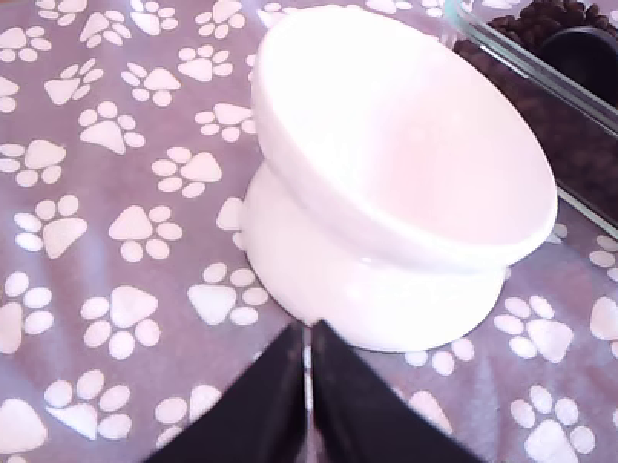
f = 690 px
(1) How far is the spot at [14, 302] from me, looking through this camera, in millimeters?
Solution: Looks like 272 mm.
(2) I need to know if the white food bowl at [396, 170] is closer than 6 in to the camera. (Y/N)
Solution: N
